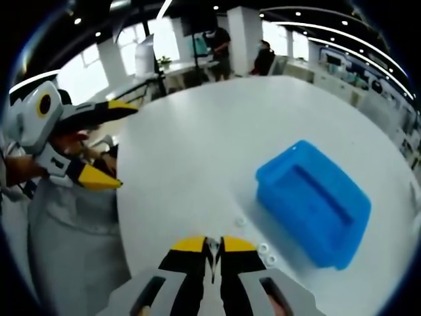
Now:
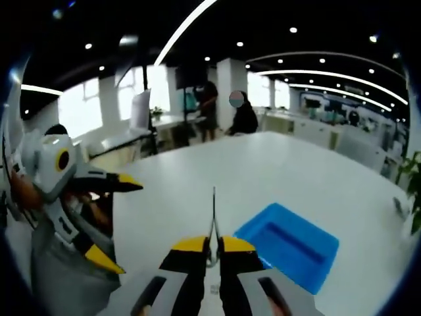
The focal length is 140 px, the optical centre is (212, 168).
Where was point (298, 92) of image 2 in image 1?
[318, 47]
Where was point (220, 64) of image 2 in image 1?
[231, 12]
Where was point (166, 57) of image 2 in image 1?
[168, 10]
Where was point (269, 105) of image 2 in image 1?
[287, 54]
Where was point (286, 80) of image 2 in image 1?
[305, 33]
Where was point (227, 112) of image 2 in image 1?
[241, 58]
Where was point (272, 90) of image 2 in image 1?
[290, 40]
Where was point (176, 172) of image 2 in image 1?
[187, 110]
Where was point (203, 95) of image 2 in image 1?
[214, 40]
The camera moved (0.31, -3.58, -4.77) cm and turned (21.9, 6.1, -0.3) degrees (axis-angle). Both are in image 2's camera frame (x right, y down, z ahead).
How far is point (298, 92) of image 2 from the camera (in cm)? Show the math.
Match in image 1: (318, 47)
Lens distortion: too large to triangulate
Depth: about 439.9 cm
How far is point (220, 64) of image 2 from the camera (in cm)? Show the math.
Match in image 1: (231, 12)
Lens distortion: too large to triangulate
Depth: about 348.2 cm
